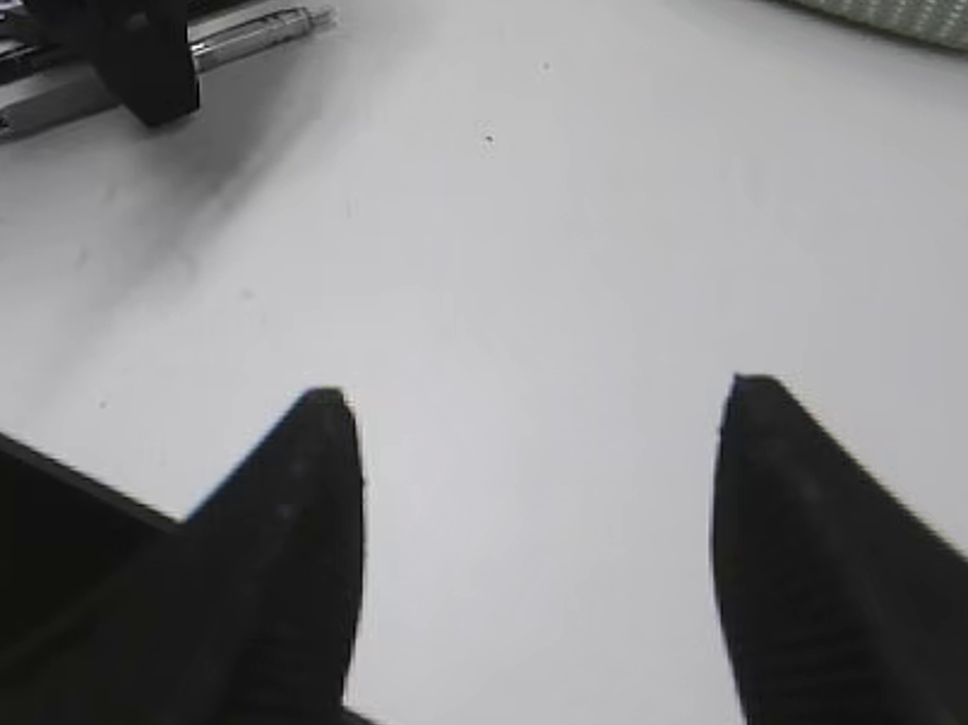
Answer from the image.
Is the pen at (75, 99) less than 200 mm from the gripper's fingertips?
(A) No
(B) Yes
A
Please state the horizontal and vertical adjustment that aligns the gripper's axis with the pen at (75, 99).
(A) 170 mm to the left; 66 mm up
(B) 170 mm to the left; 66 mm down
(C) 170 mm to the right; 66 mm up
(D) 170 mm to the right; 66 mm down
B
